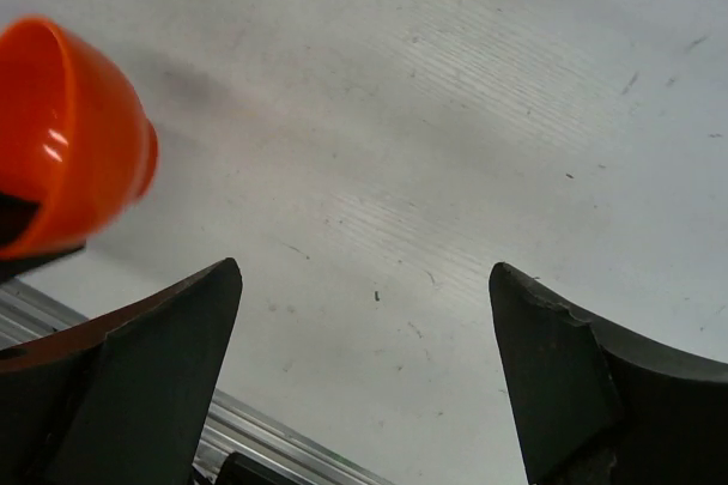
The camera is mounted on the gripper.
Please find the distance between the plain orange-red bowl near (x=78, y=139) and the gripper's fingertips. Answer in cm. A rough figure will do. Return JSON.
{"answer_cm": 13}
